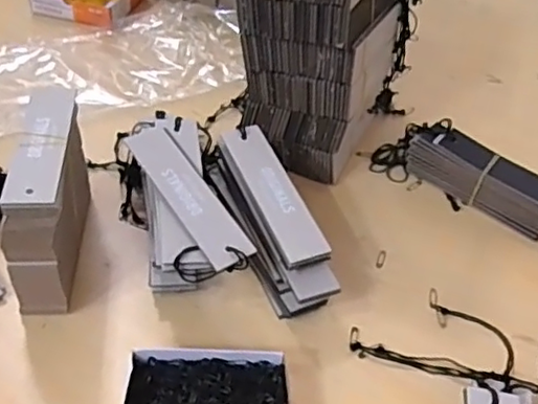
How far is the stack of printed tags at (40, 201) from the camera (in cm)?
45.9
